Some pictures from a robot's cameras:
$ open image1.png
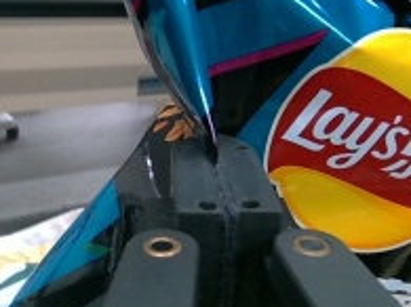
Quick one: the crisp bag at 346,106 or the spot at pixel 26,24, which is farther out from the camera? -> the spot at pixel 26,24
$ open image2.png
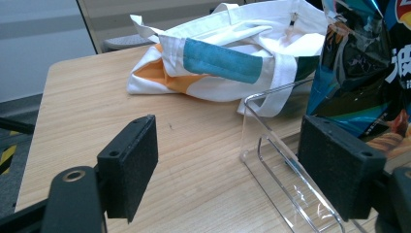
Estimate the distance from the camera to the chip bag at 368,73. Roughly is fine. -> 16 cm
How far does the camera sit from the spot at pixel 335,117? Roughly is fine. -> 19 cm
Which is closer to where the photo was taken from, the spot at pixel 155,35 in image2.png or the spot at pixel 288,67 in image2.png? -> the spot at pixel 288,67 in image2.png
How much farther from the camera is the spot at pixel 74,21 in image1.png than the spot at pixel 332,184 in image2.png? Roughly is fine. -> 117 cm
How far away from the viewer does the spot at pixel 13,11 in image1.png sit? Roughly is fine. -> 87 cm
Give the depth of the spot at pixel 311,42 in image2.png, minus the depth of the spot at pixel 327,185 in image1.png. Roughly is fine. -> 19 cm
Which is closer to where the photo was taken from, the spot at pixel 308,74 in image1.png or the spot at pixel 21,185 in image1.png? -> the spot at pixel 308,74 in image1.png
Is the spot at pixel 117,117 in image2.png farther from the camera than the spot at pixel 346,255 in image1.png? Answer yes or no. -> yes
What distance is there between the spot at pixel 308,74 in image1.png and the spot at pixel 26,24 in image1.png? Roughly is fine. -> 123 cm
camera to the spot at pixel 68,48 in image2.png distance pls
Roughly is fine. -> 119 cm
